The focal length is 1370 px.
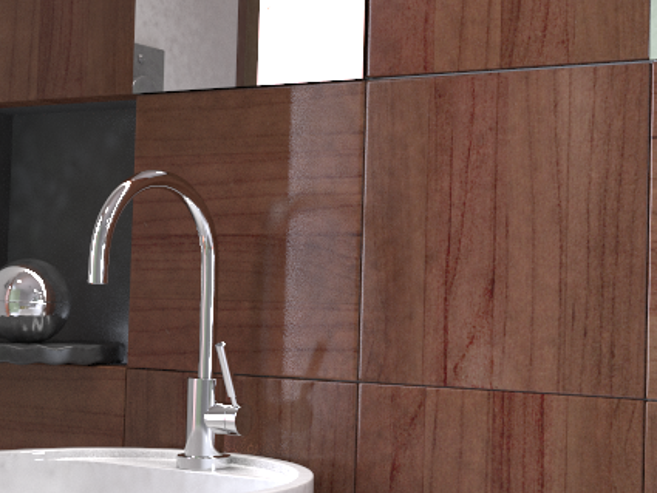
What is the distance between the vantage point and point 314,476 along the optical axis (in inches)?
57.4

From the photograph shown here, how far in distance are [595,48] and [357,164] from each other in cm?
29

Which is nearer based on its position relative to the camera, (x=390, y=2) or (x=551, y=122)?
(x=551, y=122)

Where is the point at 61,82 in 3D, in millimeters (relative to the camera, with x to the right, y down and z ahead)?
(-322, -199, 1686)

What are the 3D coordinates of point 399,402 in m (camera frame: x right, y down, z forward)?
(0.07, 0.16, 1.40)

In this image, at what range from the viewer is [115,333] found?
1775mm

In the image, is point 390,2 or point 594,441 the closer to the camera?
point 594,441

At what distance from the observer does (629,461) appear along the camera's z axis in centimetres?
126

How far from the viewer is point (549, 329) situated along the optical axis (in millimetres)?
1315

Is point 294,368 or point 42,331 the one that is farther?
point 42,331

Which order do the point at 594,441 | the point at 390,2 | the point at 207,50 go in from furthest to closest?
the point at 207,50, the point at 390,2, the point at 594,441

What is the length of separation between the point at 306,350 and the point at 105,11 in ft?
1.62

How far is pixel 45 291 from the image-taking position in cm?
164

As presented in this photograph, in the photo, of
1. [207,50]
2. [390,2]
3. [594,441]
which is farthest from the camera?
[207,50]

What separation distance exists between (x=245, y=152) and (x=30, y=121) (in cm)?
47

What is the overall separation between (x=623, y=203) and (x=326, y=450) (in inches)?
16.4

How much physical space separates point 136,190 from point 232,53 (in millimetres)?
243

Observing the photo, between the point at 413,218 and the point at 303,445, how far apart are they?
10.7 inches

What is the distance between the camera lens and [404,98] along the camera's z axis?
1417mm

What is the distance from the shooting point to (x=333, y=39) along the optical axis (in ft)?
4.80

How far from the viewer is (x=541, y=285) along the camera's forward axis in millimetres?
1322

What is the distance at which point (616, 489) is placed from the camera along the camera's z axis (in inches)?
50.0

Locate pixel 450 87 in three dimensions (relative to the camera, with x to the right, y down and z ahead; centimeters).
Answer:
(12, -16, 139)
